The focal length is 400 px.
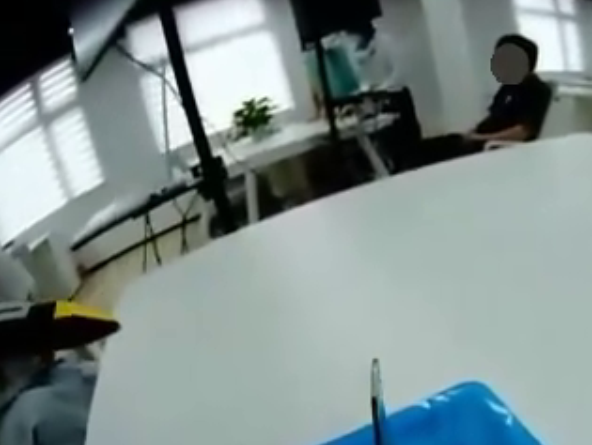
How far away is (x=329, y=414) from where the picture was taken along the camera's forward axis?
0.24m

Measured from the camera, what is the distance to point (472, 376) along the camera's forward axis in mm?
229

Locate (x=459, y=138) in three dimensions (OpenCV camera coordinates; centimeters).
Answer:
(84.7, -49.3, 199.2)

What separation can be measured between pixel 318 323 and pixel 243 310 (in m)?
0.11

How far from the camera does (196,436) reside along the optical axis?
0.26 meters

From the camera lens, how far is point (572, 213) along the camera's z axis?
1.386ft

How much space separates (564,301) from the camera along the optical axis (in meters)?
0.27

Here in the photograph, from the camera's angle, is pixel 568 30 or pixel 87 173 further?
pixel 568 30

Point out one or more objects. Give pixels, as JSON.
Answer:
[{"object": "tweezers", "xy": [378, 423]}]

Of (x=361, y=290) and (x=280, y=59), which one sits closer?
(x=361, y=290)

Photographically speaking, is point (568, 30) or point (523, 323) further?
point (568, 30)

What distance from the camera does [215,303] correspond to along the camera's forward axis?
1.528 ft

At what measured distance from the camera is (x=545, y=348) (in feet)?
0.75

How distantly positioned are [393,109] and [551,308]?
227.6cm

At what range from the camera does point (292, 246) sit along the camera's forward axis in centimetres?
55.9

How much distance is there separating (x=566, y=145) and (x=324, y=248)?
68.3cm

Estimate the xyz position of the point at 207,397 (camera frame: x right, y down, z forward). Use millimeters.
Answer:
(-79, 138, 300)

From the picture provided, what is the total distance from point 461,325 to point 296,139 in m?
1.89
